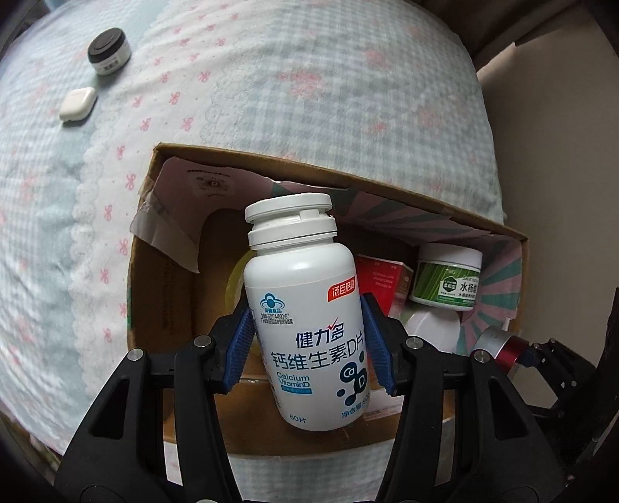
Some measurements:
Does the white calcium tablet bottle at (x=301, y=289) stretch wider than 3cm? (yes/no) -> Yes
